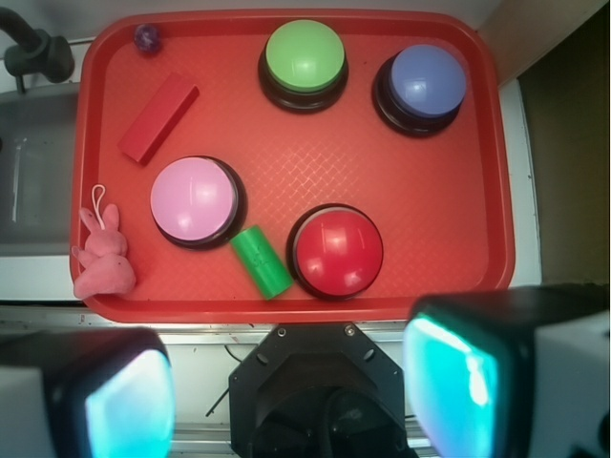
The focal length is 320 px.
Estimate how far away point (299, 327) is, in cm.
27.1
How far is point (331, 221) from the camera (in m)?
0.26
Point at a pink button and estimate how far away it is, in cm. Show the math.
Pixel: (195, 200)
Edges: (194, 156), (194, 246)
Apparent size = 246 − 156 = 90 px
Real size ≈ 7.7 cm
Distance from the camera = focal length × real size ÷ apparent size = 320 × 7.7 ÷ 90 = 27.4 cm
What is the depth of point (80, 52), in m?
0.31
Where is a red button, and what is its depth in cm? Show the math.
Pixel: (336, 249)
Edges: (338, 207), (338, 297)
Apparent size = 297 − 207 = 90 px
Real size ≈ 7.6 cm
Distance from the camera = focal length × real size ÷ apparent size = 320 × 7.6 ÷ 90 = 27.0 cm
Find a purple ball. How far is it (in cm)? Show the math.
Pixel: (146, 36)
Edges: (144, 24), (149, 55)
Apparent size = √((149 − 144)² + (55 − 24)²) = 31 px
Real size ≈ 2.9 cm
Distance from the camera = focal length × real size ÷ apparent size = 320 × 2.9 ÷ 31 = 29.9 cm
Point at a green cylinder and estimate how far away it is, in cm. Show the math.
Pixel: (261, 260)
Edges: (242, 231), (281, 293)
Apparent size = √((281 − 242)² + (293 − 231)²) = 73 px
Real size ≈ 6.1 cm
Distance from the camera = focal length × real size ÷ apparent size = 320 × 6.1 ÷ 73 = 26.7 cm
